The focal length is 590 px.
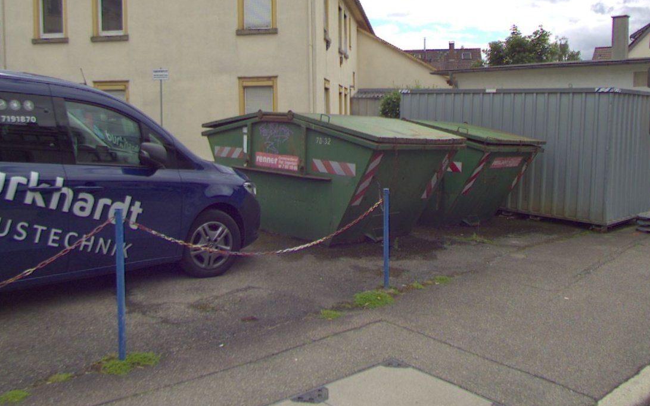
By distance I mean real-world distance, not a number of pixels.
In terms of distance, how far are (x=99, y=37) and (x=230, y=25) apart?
13.5ft

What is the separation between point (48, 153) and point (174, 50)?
1341 centimetres

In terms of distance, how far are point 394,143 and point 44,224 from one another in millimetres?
3752

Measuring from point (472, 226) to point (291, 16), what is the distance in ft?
31.5

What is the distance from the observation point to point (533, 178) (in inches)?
396

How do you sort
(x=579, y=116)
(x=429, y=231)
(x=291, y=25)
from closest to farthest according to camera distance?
(x=429, y=231), (x=579, y=116), (x=291, y=25)

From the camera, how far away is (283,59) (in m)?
16.4

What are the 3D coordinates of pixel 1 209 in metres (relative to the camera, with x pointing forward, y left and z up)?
(4.01, 2.23, -0.05)

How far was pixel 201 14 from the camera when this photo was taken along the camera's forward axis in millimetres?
16610

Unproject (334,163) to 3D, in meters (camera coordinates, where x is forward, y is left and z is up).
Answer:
(6.97, -0.11, 0.45)

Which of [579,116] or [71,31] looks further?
[71,31]

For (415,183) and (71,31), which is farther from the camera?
(71,31)

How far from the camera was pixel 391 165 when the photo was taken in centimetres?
693

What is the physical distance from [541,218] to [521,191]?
0.54m

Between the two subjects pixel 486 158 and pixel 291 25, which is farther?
pixel 291 25

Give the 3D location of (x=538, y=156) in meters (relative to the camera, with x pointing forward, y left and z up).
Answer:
(9.98, -3.53, 0.76)

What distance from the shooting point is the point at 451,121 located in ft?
29.5

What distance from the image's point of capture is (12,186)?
401 cm

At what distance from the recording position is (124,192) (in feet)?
15.6

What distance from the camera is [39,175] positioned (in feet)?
13.7

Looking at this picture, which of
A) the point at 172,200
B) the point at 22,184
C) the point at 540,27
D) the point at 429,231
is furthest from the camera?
the point at 540,27

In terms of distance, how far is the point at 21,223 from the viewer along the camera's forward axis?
13.6 feet

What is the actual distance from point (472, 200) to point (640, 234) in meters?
2.45
